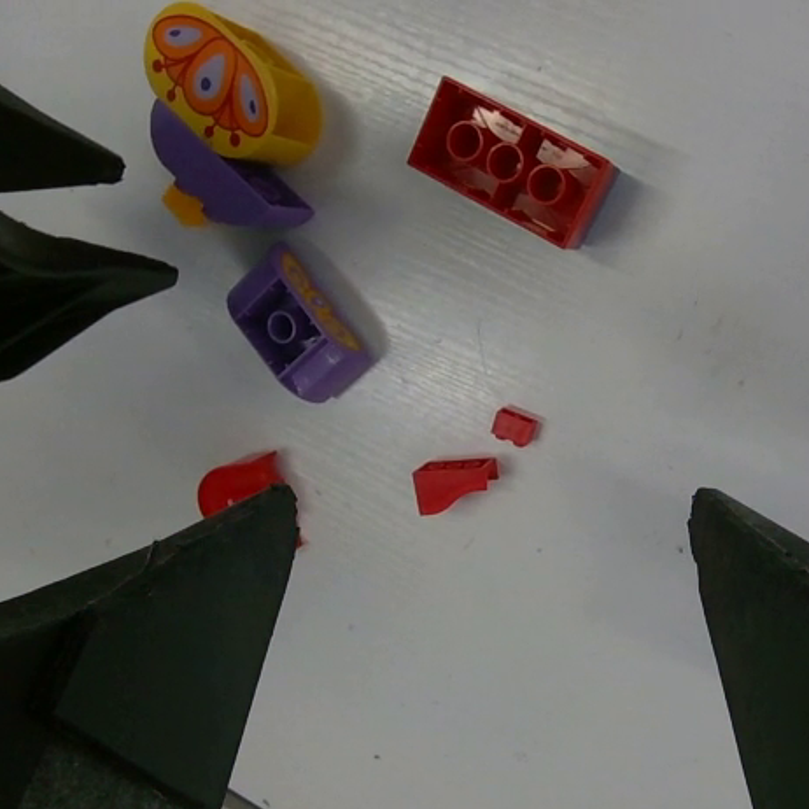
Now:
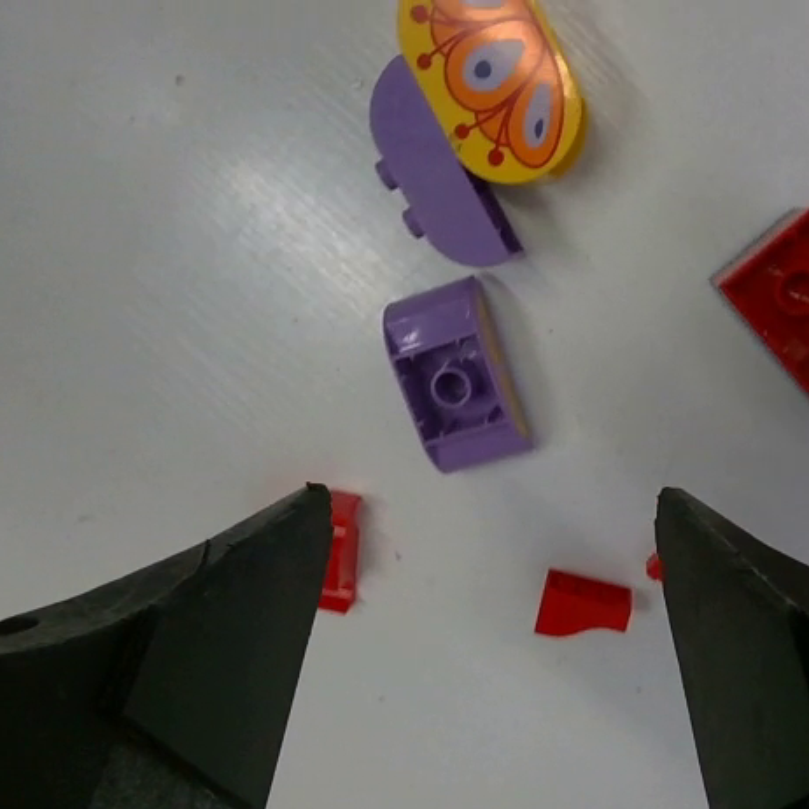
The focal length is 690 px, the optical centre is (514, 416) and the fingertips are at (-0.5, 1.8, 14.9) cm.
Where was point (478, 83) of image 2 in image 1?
[206, 94]
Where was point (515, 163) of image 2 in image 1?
[247, 138]
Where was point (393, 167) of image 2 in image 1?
[182, 182]
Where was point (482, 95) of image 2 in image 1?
[211, 101]
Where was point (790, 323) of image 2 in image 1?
[469, 169]
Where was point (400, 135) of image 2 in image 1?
[178, 156]
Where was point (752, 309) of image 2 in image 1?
[441, 172]
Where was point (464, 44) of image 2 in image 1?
[189, 72]
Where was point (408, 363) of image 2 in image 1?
[248, 318]
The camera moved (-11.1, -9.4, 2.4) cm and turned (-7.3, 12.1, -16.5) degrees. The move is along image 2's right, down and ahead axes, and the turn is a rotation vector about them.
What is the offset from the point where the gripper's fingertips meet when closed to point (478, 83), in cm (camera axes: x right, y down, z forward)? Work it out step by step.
In image 1: (206, 94)
Lens distortion: small
Without the rotation = (206, 94) rotated by (7.3, -12.1, 16.5) degrees = (122, -184)
Disparity in x = 122 - 478 = -356 px
Pixels from centre = 122 - 514 = -392 px
Depth = (focal length * move right - pixels from centre * move ahead) / disparity = (690 * (-11.1) - (-392) * 2.4) / (-356) = (-7659 - (-940.8)) / (-356) = -6718.2 / (-356) = 18.9 cm
Right of the camera = (x - centre x) * depth / focal length = (478 - 514) * 18.9 / 690 = -1.0 cm
Down from the camera = (y - centre y) * depth / focal length = (83 - 416) * 18.9 / 690 = -9.1 cm
Offset = (right, down, depth) - fingertips = (-1.0, -9.1, 18.9) - (-0.5, 1.8, 14.9) = (-0.5, -10.9, 4.0) cm
Between the fingers? no
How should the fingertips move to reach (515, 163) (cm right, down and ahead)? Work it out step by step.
In image 1: (247, 138)
Lens distortion: small
Without the rotation = (247, 138) rotated by (7.3, -12.1, 16.5) degrees = (161, -108)
Disparity in x = 161 - 515 = -354 px
Pixels from centre = 161 - 514 = -353 px
Depth = (focal length * move right - pixels from centre * move ahead) / disparity = (690 * (-11.1) - (-353) * 2.4) / (-354) = (-7659 - (-847.2)) / (-354) = -6811.8 / (-354) = 19.2 cm
Right of the camera = (x - centre x) * depth / focal length = (515 - 514) * 19.2 / 690 = 0.0 cm
Down from the camera = (y - centre y) * depth / focal length = (163 - 416) * 19.2 / 690 = -7.0 cm
Offset = (right, down, depth) - fingertips = (0.0, -7.0, 19.2) - (-0.5, 1.8, 14.9) = (0.5, -8.8, 4.3) cm
Between the fingers? no
